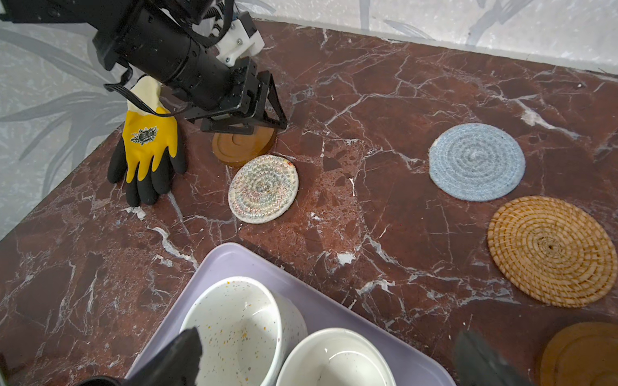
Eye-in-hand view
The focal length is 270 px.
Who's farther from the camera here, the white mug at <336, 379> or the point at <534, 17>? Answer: the point at <534, 17>
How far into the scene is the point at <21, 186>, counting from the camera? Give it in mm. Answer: 555 mm
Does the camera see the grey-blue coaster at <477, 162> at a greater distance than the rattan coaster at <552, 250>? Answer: yes
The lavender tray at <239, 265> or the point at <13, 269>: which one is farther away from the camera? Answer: the point at <13, 269>
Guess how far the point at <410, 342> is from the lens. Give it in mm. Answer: 266 mm
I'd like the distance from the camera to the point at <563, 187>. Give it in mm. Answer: 290 mm
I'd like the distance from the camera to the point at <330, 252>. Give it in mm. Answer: 330 mm
